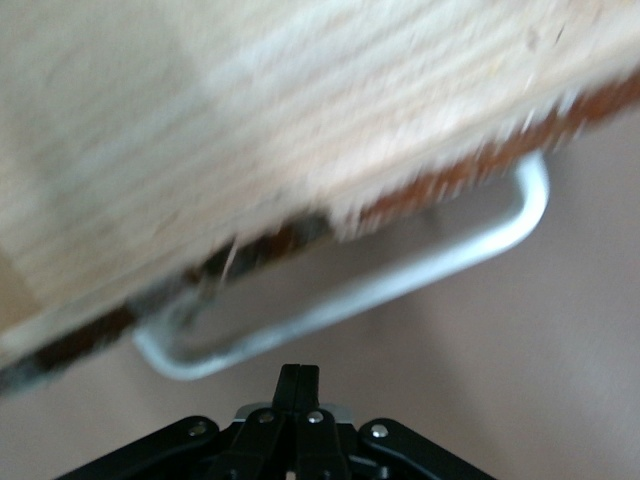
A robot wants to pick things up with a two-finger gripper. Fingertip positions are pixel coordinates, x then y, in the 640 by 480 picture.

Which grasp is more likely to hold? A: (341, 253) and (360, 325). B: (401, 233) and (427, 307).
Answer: B

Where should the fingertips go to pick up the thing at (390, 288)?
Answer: [[382, 252], [405, 303]]

